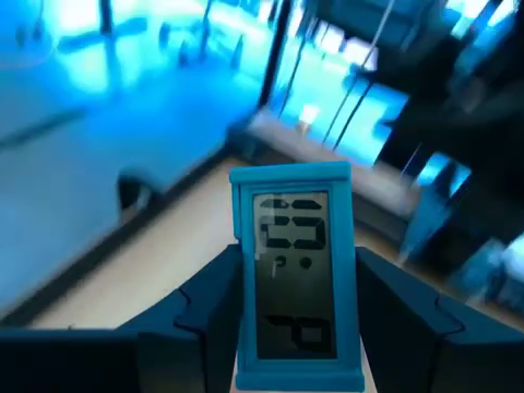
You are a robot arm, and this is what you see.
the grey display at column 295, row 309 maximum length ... 4 cm
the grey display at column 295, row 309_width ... 2 cm
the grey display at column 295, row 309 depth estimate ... 9 cm
